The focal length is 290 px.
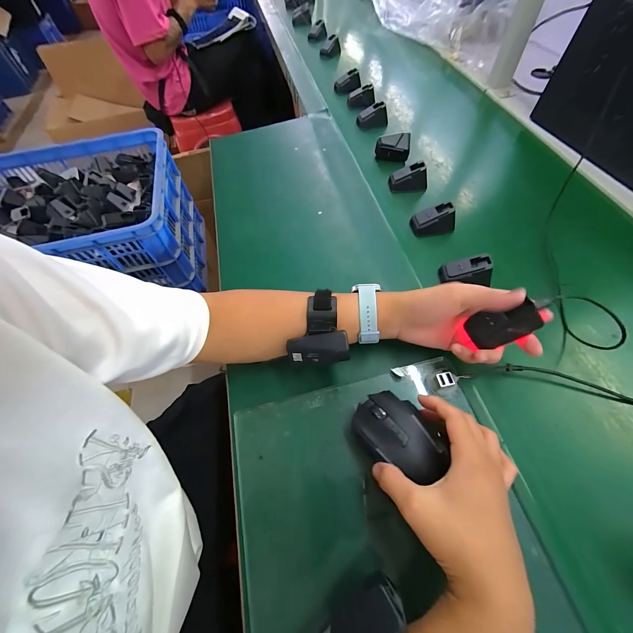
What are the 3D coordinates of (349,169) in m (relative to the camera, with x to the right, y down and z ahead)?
(0.068, -0.300, 0.584)

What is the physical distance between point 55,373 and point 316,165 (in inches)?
22.25

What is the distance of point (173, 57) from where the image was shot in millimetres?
1091

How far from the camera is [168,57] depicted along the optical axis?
1.055m

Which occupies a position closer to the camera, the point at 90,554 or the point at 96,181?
the point at 90,554

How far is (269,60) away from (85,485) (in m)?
1.567

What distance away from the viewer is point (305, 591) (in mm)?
248

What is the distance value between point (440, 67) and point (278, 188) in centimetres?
74.2

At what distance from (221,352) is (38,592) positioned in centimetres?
22.8

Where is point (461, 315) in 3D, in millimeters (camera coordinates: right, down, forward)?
(164, -1, 326)

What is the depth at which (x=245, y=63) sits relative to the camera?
4.101 feet

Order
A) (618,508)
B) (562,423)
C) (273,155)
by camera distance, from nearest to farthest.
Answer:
(618,508) < (562,423) < (273,155)

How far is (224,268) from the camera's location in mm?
479

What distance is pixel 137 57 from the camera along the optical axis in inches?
41.89

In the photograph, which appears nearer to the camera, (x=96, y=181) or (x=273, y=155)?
(x=273, y=155)

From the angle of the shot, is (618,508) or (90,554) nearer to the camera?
(90,554)

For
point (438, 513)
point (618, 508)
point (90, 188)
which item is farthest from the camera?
point (90, 188)

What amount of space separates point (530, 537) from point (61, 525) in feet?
1.323

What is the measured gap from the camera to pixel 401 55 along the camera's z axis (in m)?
1.020

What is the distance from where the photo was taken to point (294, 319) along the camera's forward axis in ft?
1.113

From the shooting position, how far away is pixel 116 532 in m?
0.273

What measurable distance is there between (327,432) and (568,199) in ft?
1.909

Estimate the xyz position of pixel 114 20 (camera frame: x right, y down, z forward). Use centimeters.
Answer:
(-70.2, -102.8, 99.8)
